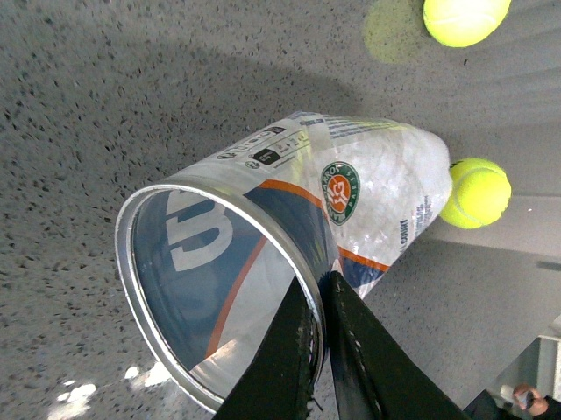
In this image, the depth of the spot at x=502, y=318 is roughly 0.54 m.
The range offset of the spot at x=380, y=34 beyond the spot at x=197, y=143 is 0.10 m.
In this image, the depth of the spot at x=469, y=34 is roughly 0.29 m.
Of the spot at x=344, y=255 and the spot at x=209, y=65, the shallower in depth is the spot at x=344, y=255.
